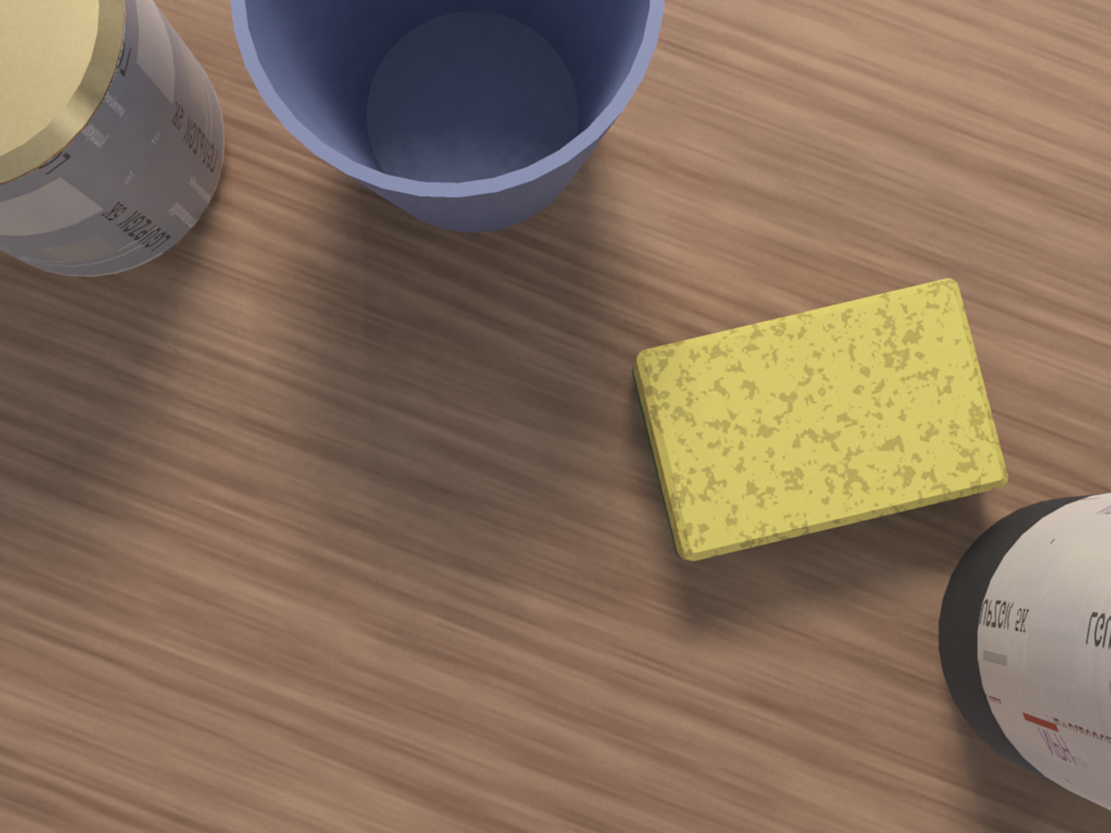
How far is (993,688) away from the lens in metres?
0.374

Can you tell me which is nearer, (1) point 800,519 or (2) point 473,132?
(1) point 800,519

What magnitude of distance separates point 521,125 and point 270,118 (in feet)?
0.229

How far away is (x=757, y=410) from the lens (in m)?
0.401

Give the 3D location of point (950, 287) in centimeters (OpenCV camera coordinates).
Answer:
(10.1, -3.3, 40.3)

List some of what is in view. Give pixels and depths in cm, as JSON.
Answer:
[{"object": "sponge", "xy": [817, 420], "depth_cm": 40.0}]

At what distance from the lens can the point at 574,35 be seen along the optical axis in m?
0.413

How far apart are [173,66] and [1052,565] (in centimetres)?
23.2

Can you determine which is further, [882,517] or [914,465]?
[882,517]

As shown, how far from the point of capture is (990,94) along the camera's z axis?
0.437m

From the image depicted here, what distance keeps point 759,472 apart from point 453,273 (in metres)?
0.102

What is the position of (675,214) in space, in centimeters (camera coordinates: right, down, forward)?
(3.3, -5.6, 43.4)

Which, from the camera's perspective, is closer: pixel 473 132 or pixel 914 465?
pixel 914 465

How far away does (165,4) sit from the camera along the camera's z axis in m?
0.439

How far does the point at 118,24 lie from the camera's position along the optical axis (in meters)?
0.329

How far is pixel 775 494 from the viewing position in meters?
0.399

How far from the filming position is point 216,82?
437mm

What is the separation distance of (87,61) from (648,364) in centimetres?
15.5
